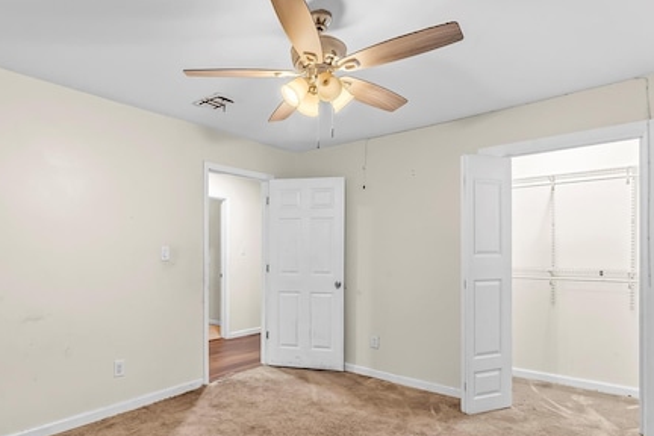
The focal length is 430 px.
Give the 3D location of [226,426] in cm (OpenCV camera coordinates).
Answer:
(-72, 149, 293)

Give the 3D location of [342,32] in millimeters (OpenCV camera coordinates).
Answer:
(66, -948, 2333)

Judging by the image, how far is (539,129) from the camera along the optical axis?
3.56 metres

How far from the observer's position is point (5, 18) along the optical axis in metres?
2.09

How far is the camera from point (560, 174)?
14.5 ft

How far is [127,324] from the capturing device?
322 cm

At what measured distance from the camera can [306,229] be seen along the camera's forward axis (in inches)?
183

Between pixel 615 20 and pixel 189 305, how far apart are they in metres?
3.45

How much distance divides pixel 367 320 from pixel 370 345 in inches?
10.1

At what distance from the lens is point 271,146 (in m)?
4.74

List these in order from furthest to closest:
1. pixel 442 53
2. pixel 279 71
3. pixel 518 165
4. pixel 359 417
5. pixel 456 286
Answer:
pixel 518 165 > pixel 456 286 > pixel 359 417 > pixel 442 53 > pixel 279 71

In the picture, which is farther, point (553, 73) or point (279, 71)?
point (553, 73)

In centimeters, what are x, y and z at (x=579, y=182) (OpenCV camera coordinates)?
(231, -31, 434)

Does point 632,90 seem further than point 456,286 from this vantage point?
No

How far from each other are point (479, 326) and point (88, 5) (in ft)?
10.8

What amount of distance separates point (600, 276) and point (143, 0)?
4.24 m

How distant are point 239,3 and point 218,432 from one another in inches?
102

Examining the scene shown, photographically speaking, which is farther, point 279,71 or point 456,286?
point 456,286

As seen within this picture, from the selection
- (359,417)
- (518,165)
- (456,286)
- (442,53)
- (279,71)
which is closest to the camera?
(279,71)

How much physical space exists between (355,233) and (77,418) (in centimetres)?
299

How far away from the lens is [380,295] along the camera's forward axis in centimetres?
435

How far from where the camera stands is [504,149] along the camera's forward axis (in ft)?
12.2

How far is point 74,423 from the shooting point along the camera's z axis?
2.79m
